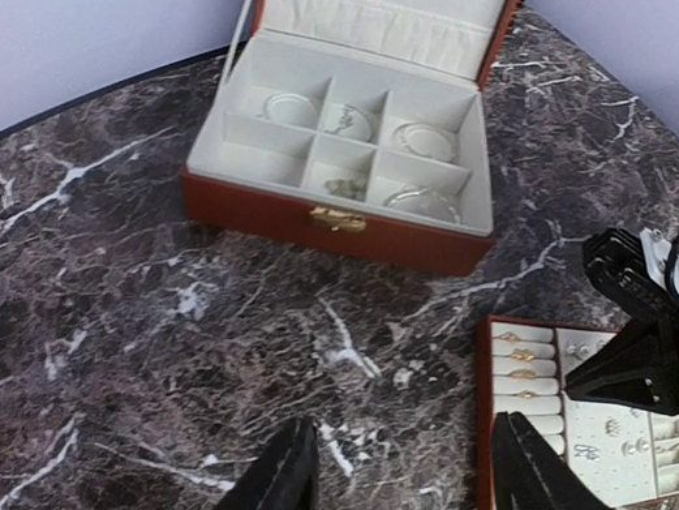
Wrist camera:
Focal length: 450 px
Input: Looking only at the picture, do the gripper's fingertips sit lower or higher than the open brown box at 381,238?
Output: In the picture, the gripper's fingertips appear lower than the open brown box at 381,238.
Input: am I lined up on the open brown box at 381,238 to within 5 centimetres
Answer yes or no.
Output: No.
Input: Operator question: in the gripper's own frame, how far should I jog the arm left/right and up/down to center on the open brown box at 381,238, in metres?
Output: Move 0.014 metres to the left and 0.070 metres down.
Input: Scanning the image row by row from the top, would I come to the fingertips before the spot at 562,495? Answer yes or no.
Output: Yes.
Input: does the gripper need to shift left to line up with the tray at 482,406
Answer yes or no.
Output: No.
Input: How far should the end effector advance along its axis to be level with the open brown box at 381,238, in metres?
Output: Roughly 0.222 metres.
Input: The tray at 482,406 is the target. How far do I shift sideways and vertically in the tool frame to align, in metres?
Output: To center the tray at 482,406 on the tool axis, the gripper moves 0.058 metres to the right and 0.165 metres down.
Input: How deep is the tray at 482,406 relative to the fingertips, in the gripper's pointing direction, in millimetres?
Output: Around 144 millimetres to go.
